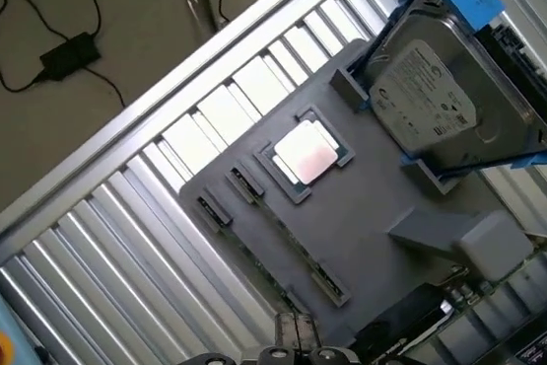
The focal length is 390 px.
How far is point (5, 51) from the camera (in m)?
1.191
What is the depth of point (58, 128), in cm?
119.1
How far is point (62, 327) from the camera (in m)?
0.348
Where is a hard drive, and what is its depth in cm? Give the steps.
Location: (461, 97)
Edge pixels: (400, 17), (511, 158)
Size in the image = sqrt((511 - 400)**2 + (158 - 17)**2) = 179 px
True size ~ 10.0 cm
Distance from the camera = focal length * true size / size in the image = 390 * 10.0 / 179 = 21.8 cm
